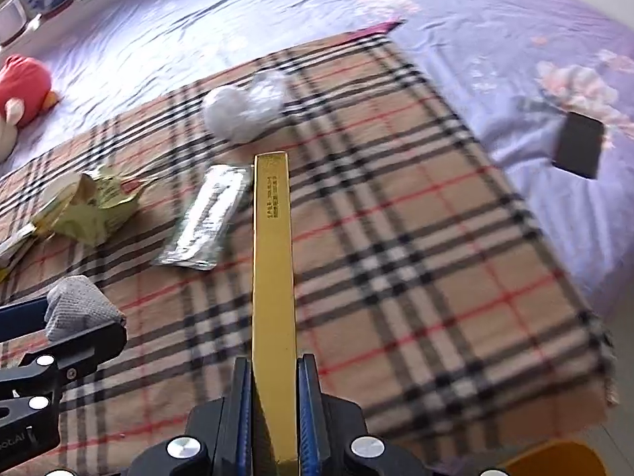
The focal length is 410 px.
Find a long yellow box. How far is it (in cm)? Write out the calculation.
Position in the image: (275, 429)
Endpoints: (253, 378), (295, 378)
Apparent size = 295 - 253 = 42 px
Real size ~ 1.1 cm
Depth = focal length * real size / apparent size = 410 * 1.1 / 42 = 10.7 cm
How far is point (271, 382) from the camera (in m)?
0.11
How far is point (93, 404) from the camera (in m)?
0.23
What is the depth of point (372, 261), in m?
0.23
